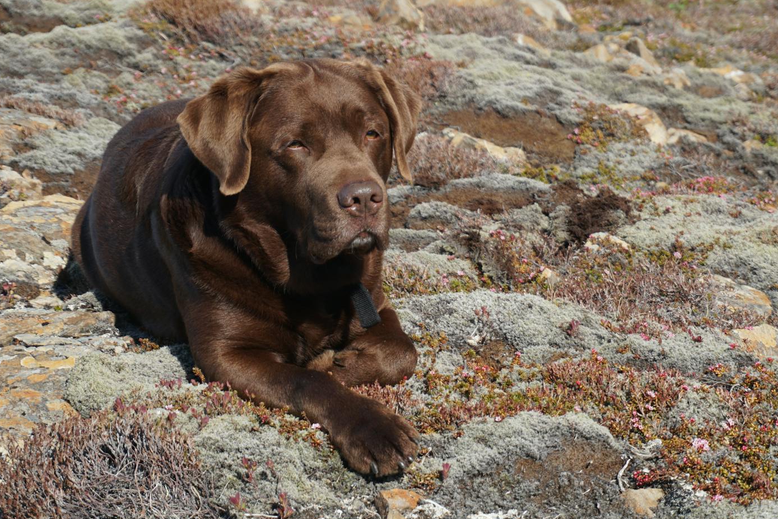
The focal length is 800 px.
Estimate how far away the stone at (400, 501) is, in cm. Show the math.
Edges: (376, 508), (420, 496)
Actual size ≈ 19.6 cm
Apparent size = √((420 − 376)² + (508 − 496)²) = 46 px
Distance = focal length × actual size ÷ apparent size = 800 × 19.6 ÷ 46 = 340.9 cm
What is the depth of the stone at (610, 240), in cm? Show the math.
Edges: (583, 245), (629, 245)
Actual size ≈ 37.6 cm
Apparent size = 629 − 583 = 46 px
Distance = focal length × actual size ÷ apparent size = 800 × 37.6 ÷ 46 = 653.9 cm
